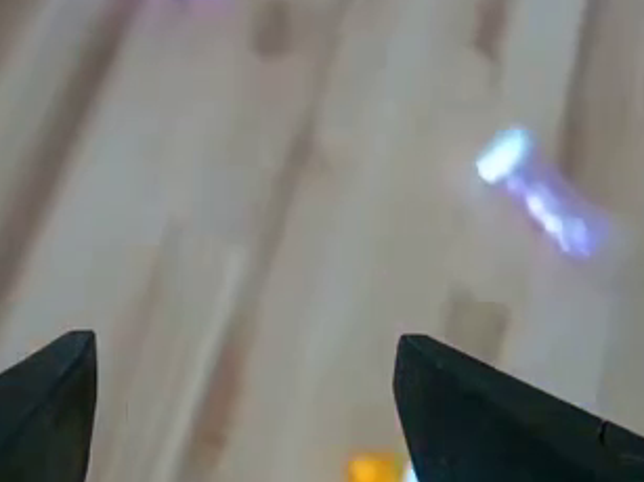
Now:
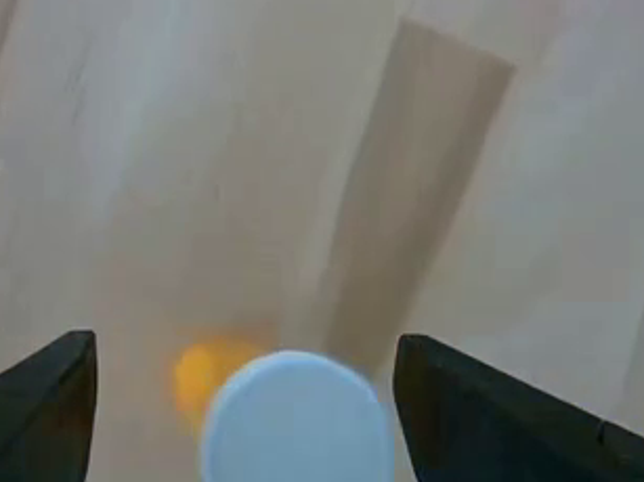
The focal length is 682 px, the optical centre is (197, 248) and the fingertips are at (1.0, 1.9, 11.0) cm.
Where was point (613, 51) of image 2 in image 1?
[561, 310]
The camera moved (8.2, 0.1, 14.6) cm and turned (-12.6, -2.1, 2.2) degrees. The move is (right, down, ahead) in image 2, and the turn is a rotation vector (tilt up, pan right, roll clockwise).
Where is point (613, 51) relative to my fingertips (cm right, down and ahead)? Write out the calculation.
Match in image 1: (561, 310)
Lens distortion: small
Without the rotation = (561, 310) rotated by (12.6, 2.1, -2.2) degrees = (596, 144)
Shift in y = 144 - 51 = 93 px
Pixels from centre = 144 - 248 = -104 px
Depth = (focal length * move down - pixels from centre * move ahead) / shift = (682 * 0.1 - (-104) * 14.6) / 93 = (68.2 - (-1518.4)) / 93 = 1586.6 / 93 = 17.1 cm
Right of the camera: about 10.6 cm
Down from the camera: about -5.0 cm
Offset = (right, down, depth) - fingertips = (10.6, -5.0, 17.1) - (1.0, 1.9, 11.0) = (9.6, -6.9, 6.1) cm
Between the fingers? no
